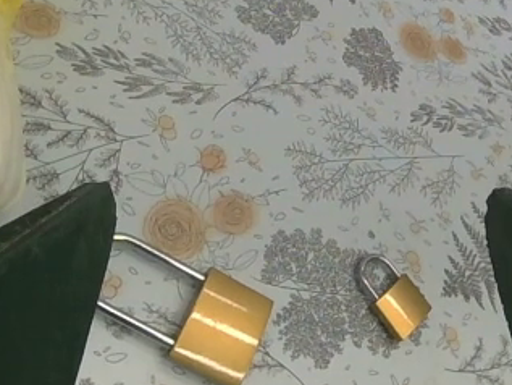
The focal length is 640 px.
**From the image, estimate how long the brass padlock at pixel (404, 308) really is. (Unit: inches)**
2.3

